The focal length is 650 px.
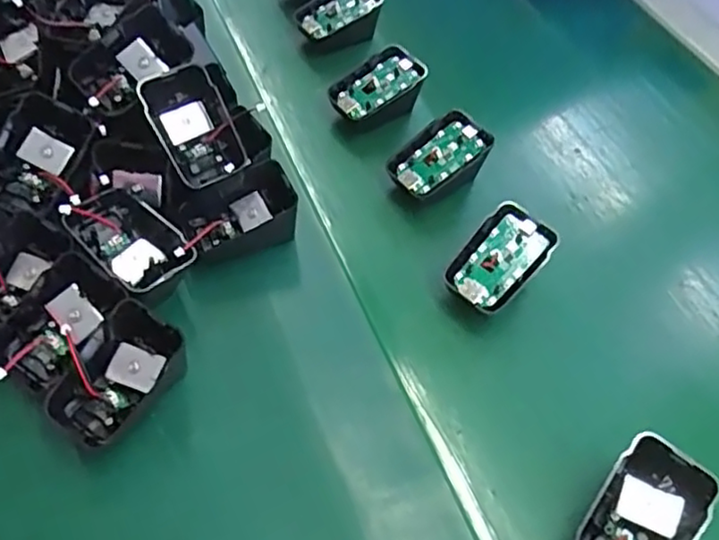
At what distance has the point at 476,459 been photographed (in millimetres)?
348

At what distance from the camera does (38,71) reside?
1.342ft

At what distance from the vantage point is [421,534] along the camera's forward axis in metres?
0.308

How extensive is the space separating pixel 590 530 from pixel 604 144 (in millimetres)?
320

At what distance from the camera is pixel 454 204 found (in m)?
0.467

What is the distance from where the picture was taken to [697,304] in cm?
52.1

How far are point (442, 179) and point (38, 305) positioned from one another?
0.854 feet

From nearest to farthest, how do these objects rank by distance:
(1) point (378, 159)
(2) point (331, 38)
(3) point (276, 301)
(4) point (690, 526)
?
(4) point (690, 526), (3) point (276, 301), (1) point (378, 159), (2) point (331, 38)

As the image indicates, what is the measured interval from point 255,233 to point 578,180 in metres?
0.253

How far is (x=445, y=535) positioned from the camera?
31.0 centimetres

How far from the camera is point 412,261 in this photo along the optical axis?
43.9 cm

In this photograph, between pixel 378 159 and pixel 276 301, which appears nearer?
pixel 276 301

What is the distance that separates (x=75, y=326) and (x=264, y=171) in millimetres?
141

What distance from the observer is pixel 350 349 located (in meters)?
0.381

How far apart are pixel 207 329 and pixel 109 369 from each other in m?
0.057

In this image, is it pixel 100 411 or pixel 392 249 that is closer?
pixel 100 411

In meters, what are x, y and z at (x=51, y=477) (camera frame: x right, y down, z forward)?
(-0.153, 0.103, 0.325)

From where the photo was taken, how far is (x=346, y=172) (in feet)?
1.565

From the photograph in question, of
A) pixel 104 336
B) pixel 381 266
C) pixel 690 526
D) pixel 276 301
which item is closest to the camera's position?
pixel 690 526

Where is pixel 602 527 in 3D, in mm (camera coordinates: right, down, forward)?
(116, 124, 314)

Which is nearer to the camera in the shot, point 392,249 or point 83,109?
point 83,109

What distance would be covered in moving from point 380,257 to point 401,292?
0.103 ft

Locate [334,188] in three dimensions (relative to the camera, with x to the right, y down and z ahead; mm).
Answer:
(-18, -58, 466)
